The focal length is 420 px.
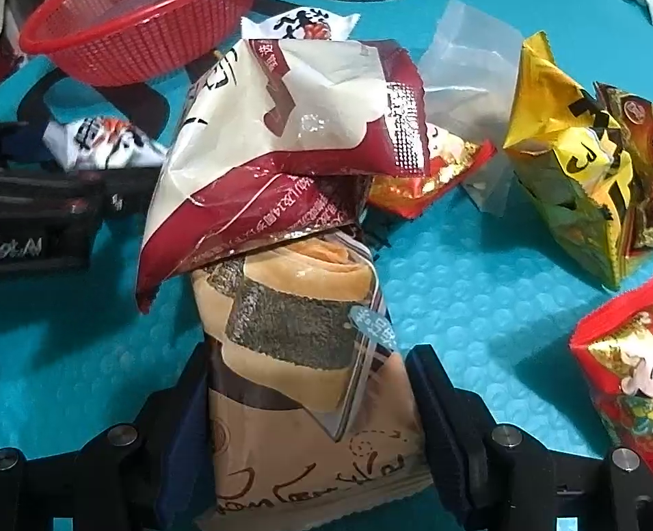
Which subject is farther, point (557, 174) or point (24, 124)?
point (24, 124)

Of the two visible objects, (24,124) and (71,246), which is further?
(24,124)

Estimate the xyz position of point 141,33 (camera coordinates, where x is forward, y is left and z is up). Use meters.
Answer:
(0.174, 0.093, 0.116)

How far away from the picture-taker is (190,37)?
0.653 feet

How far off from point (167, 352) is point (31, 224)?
0.065m

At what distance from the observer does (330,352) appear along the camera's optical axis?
0.358 ft

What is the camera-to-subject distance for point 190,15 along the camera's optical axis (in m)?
0.182

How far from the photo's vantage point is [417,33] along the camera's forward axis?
223mm

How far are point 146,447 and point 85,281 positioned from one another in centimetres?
10.9

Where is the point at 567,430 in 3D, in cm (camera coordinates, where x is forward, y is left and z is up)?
(10.8, -7.5, -5.2)

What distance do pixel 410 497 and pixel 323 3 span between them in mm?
293

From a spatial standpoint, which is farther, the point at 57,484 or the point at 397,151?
the point at 397,151

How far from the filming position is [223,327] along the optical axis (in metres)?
0.111

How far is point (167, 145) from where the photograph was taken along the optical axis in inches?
7.52

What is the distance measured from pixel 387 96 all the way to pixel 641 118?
0.114m

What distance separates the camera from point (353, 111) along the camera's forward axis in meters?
0.092

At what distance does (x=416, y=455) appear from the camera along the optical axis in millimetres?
93

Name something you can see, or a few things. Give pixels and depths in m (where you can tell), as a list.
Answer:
- yellow bag (564,159): 0.092 m
- clear plastic bag (468,50)
- tan seaweed-roll packet (311,392): 0.102 m
- small red cartoon packet (646,378): 0.082 m
